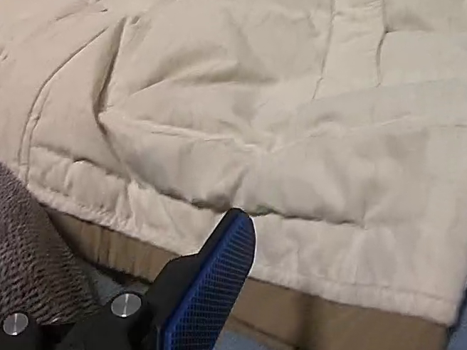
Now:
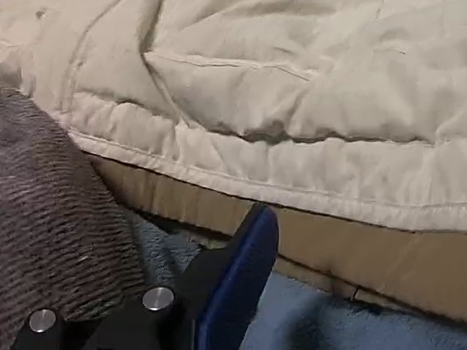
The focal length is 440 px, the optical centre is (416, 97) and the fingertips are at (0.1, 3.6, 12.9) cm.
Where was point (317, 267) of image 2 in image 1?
[260, 327]
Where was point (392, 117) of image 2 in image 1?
[326, 202]
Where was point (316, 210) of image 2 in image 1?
[259, 277]
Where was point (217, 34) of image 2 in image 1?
[167, 101]
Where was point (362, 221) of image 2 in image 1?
[300, 291]
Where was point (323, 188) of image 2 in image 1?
[265, 258]
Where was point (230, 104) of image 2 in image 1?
[178, 173]
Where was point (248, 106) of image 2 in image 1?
[195, 177]
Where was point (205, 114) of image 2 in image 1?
[156, 179]
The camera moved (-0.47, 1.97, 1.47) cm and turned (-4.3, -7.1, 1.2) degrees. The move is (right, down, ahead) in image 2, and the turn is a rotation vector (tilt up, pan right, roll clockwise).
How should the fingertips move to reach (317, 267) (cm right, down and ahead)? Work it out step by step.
Match in image 1: (260, 327)
Lens distortion: too large to triangulate
Depth by eye ≈ 14.0 cm
Right of the camera ≈ -3.4 cm
Down from the camera ≈ 5.8 cm
Offset = (right, down, depth) - fingertips = (-3.4, 5.8, 14.0) - (0.1, 3.6, 12.9) = (-3.5, 2.2, 1.1) cm
Between the fingers? no
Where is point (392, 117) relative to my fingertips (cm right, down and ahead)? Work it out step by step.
Match in image 1: (326, 202)
Lens distortion: too large to triangulate
Depth by eye ≈ 14.2 cm
Right of the camera = (x - centre x) · depth / focal length = (392 - 416) · 14.2 / 440 = -0.8 cm
Down from the camera = (y - centre y) · depth / focal length = (117 - 97) · 14.2 / 440 = 0.6 cm
Offset = (right, down, depth) - fingertips = (-0.8, 0.6, 14.2) - (0.1, 3.6, 12.9) = (-0.9, -3.0, 1.3) cm
Between the fingers? no
